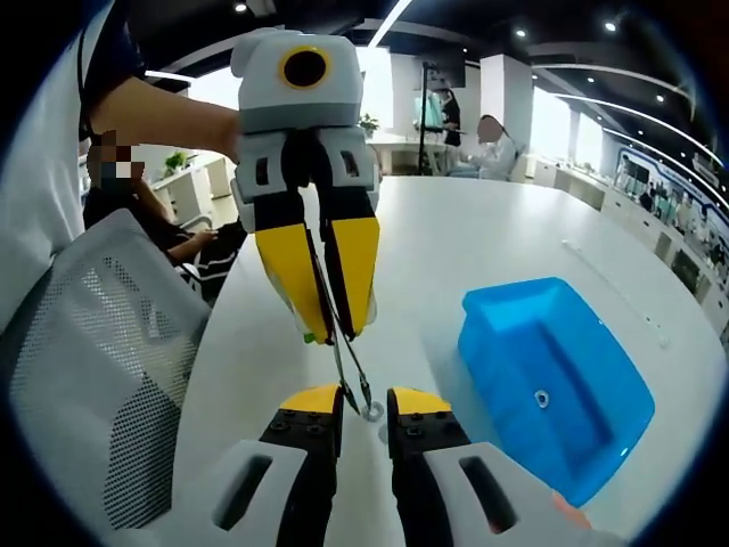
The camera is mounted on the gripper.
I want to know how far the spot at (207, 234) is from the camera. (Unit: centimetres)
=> Approximately 73.2 cm
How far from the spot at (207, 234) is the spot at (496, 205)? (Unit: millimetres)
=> Approximately 916 mm
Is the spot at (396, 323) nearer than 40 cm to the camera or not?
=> Yes
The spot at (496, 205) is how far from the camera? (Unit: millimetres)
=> Approximately 492 mm
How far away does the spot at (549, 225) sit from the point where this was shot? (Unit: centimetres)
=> Approximately 41.6 cm
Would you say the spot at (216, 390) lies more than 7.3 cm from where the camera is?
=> Yes
